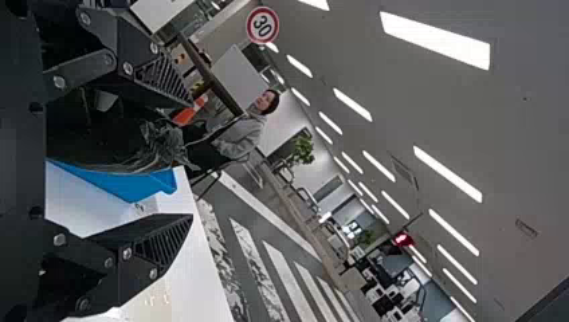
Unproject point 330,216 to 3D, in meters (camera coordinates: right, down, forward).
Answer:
(1.107, 1.516, 7.750)

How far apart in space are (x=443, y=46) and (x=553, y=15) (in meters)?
0.86

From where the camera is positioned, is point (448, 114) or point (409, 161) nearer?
point (448, 114)

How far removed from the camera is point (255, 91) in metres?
2.05

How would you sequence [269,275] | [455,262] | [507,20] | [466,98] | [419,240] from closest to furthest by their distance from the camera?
[507,20] < [466,98] < [269,275] < [455,262] < [419,240]

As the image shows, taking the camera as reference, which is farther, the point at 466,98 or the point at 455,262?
the point at 455,262

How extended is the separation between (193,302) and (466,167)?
4.16 m

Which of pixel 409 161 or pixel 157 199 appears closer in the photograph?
pixel 157 199

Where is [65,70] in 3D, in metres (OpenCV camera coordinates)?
(-0.086, -0.034, 0.110)

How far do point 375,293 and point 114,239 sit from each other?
8352 mm

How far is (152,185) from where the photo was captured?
0.50m

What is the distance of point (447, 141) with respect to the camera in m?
3.79

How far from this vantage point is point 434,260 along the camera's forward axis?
8.00 meters

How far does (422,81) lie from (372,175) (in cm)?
437.6

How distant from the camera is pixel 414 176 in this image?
18.675ft

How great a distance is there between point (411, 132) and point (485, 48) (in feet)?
7.68

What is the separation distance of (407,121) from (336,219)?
4191 millimetres

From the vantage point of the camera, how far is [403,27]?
9.663 ft

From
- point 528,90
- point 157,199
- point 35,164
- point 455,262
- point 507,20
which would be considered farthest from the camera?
point 455,262

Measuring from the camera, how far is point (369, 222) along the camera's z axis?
26.634 ft

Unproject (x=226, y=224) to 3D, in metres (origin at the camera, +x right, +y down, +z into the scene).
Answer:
(-0.697, 0.721, 3.226)

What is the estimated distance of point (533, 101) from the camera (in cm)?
226.7

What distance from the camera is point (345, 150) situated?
791.8 cm
